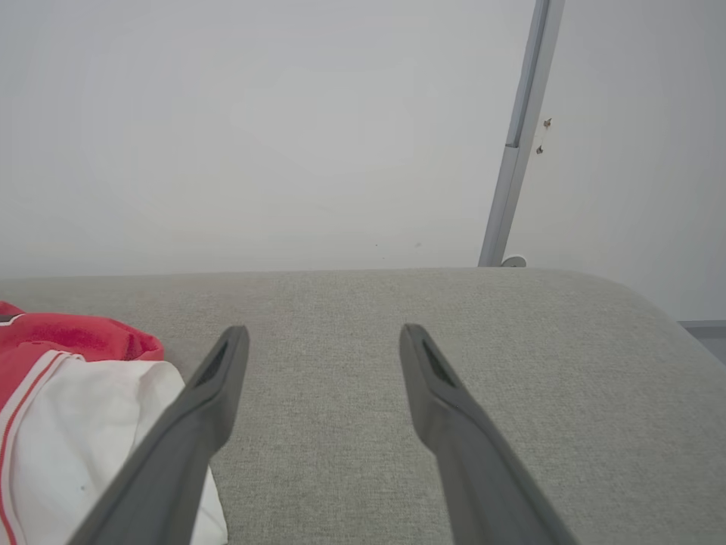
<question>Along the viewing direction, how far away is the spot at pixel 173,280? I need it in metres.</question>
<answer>0.400 m or so.</answer>
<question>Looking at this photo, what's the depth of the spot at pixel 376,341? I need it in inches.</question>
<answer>The depth is 12.9 in.</answer>
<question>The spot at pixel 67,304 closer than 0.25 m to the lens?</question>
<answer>No.</answer>
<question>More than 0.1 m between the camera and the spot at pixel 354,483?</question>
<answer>Yes.</answer>
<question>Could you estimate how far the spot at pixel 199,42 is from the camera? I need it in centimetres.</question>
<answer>About 42.7 cm from the camera.</answer>
